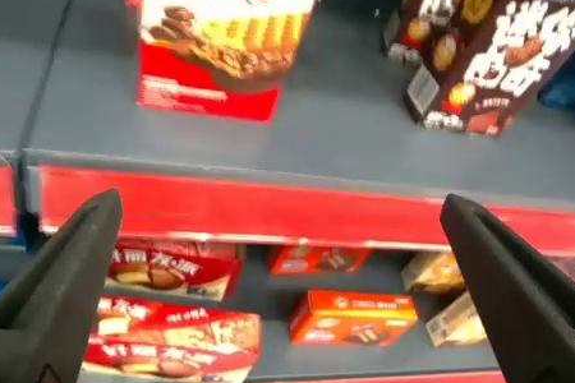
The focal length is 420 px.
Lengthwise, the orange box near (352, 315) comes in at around 20cm.
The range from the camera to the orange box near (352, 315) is 62cm.
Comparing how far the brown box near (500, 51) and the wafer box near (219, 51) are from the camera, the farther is the brown box.
